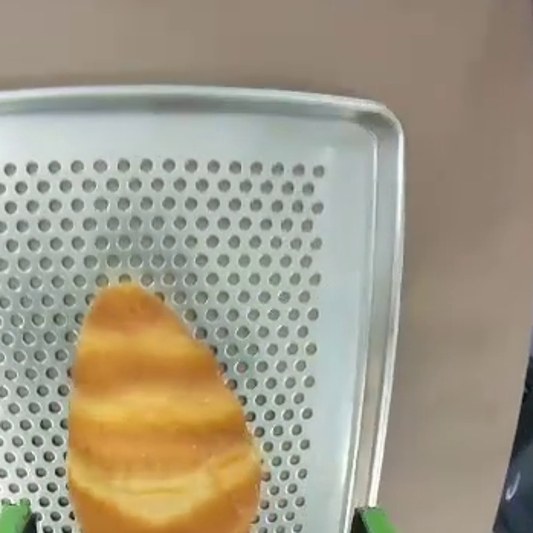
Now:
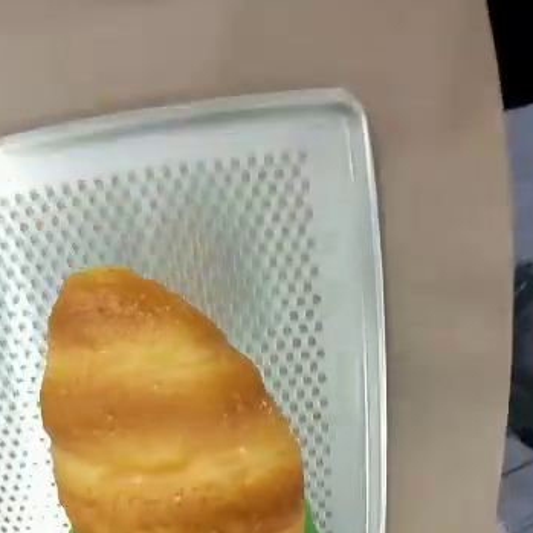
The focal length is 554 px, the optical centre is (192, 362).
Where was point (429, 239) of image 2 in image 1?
[451, 289]
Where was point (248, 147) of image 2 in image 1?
[255, 149]
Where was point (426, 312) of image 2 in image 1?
[435, 376]
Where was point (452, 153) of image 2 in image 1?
[488, 191]
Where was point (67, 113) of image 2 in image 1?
[27, 68]
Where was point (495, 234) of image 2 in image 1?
[520, 292]
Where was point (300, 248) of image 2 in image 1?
[300, 282]
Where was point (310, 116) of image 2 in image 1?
[336, 119]
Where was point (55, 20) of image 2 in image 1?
out of view
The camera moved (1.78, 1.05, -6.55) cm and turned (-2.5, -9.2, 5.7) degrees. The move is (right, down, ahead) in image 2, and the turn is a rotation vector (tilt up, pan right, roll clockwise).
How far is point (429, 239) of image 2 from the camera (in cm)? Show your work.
Same point in image 1: (451, 289)
Lens distortion: too large to triangulate
Estimated depth ≈ 26.1 cm
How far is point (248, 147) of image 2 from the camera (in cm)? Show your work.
Same point in image 1: (255, 149)
Lens distortion: too large to triangulate
Estimated depth ≈ 24.7 cm
